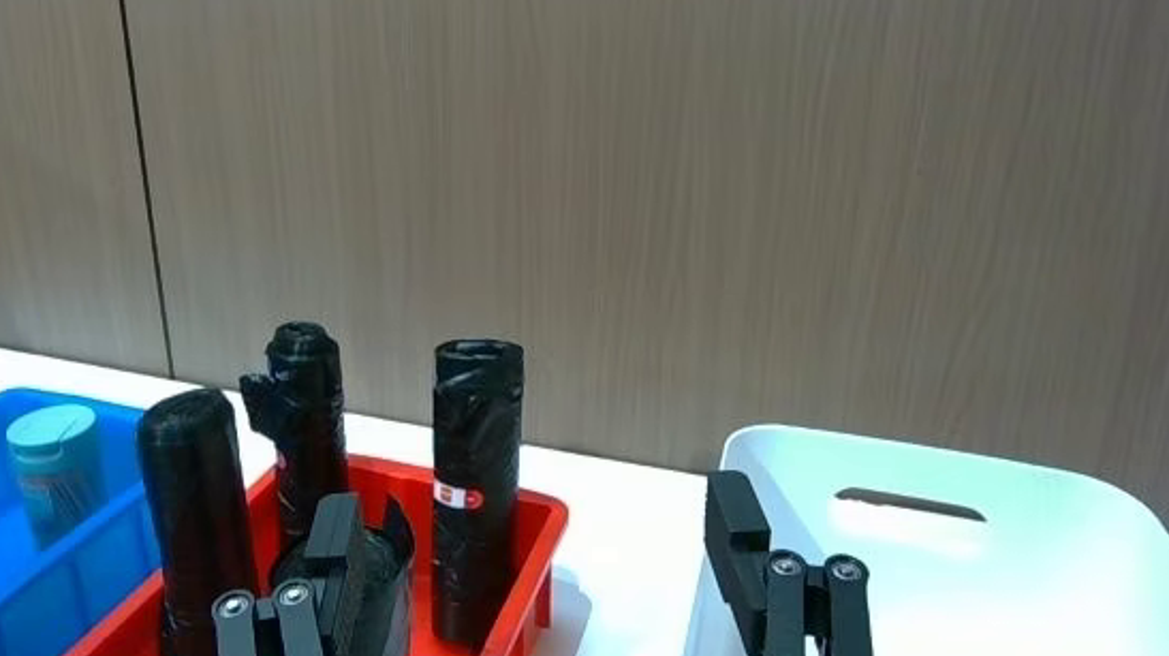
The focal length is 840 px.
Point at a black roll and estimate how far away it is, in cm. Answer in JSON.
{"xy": [184, 436], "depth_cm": 35.2}
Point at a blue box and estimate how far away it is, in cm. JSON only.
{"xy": [28, 601], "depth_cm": 39.8}
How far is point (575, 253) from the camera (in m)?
0.59
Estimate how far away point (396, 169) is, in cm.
61.6
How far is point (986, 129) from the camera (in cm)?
48.6
